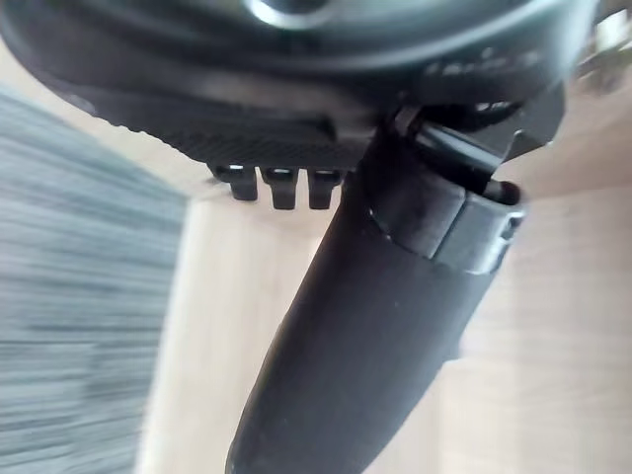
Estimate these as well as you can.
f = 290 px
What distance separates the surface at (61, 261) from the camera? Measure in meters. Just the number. 0.526
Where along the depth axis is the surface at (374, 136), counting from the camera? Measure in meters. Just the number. 0.056
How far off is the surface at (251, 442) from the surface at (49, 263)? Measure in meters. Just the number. 0.643
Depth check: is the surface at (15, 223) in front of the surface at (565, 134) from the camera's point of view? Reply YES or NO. NO
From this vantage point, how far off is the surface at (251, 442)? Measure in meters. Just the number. 0.070
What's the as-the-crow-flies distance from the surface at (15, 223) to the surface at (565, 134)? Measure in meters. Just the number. 0.820
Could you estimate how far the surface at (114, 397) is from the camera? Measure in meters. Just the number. 0.569
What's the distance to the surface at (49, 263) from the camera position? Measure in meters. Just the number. 0.512
